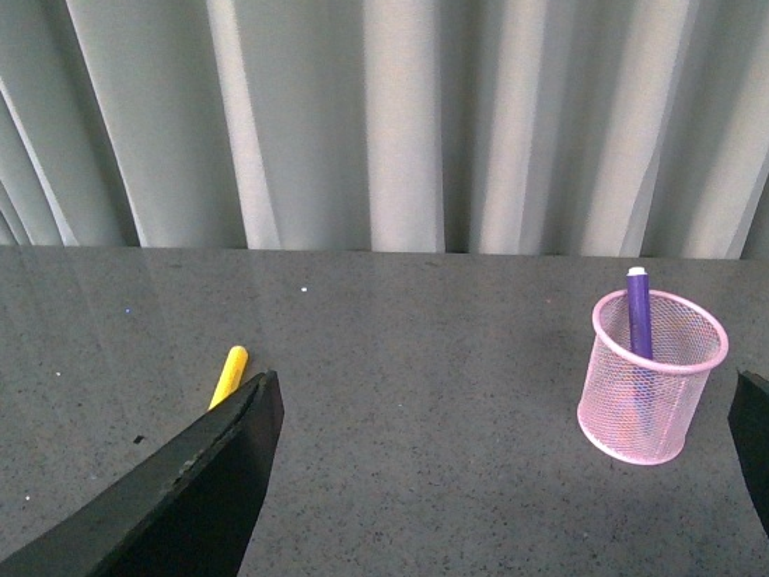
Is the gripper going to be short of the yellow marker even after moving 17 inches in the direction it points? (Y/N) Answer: N.
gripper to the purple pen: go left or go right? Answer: right
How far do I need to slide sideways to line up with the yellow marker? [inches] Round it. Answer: left 7
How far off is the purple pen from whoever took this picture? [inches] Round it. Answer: 16
